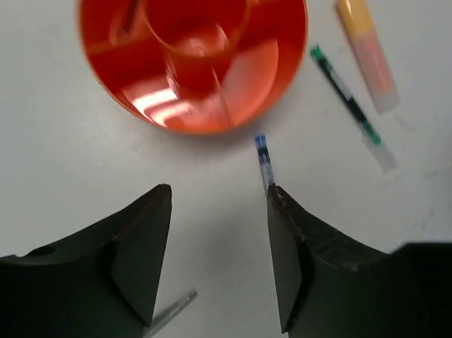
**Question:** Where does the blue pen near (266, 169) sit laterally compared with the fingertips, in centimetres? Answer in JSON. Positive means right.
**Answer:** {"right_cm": 3.9}

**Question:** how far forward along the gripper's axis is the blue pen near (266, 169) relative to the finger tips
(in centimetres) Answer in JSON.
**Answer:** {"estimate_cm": 10.4}

